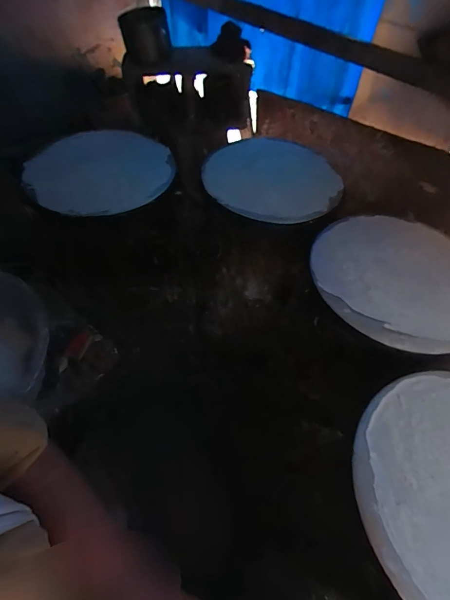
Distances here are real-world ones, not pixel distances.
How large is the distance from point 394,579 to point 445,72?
3.377 feet

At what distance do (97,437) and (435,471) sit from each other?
108.6 cm

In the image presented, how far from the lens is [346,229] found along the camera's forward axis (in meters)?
0.790

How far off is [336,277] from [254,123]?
92.5 cm

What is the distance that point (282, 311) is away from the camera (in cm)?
115.9

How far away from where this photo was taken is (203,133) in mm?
1117

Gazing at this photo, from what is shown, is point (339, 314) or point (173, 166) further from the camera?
point (173, 166)

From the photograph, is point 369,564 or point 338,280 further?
point 369,564

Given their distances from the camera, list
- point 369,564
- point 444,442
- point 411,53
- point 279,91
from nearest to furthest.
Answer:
1. point 444,442
2. point 369,564
3. point 411,53
4. point 279,91

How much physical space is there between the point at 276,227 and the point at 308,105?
0.577 meters

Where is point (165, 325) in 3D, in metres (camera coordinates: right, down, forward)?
(-0.231, 0.099, 1.336)

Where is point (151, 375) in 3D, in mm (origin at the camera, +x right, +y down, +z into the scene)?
(-286, 294, 1342)

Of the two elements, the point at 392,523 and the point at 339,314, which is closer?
the point at 392,523

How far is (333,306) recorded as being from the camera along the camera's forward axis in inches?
27.24

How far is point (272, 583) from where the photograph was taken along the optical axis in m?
0.813

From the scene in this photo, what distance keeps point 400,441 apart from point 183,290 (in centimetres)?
74.8

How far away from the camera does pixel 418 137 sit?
0.952 meters

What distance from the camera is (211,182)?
87.5 cm

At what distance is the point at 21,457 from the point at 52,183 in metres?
0.701

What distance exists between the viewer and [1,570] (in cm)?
23.7

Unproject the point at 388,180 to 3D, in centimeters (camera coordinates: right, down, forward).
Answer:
(49.8, -36.2, 105.1)

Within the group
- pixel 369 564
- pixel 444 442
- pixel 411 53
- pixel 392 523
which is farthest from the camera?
pixel 411 53

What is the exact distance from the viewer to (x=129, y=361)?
134.9 centimetres
